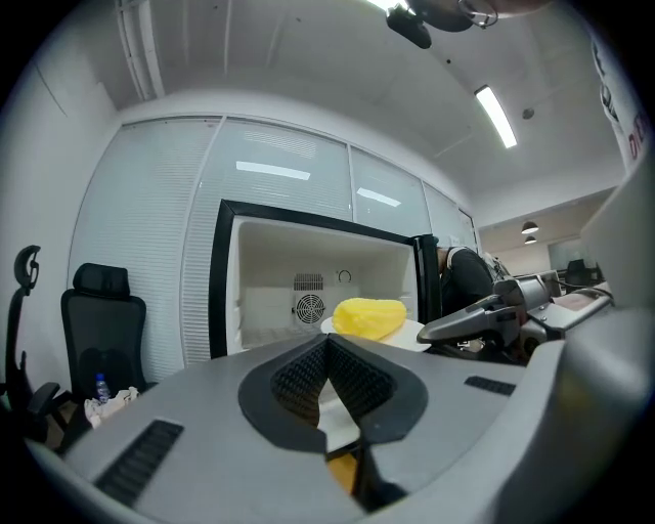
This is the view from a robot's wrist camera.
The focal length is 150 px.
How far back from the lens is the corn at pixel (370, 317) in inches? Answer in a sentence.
The camera sees the corn at pixel (370, 317) at a depth of 6.7in.
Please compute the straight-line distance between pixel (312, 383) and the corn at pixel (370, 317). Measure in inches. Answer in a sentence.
The actual distance between pixel (312, 383) and the corn at pixel (370, 317) is close to 4.2in.
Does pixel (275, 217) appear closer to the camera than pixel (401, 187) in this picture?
yes
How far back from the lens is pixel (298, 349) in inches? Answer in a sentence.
The distance from the camera to pixel (298, 349) comes out to 3.3in.
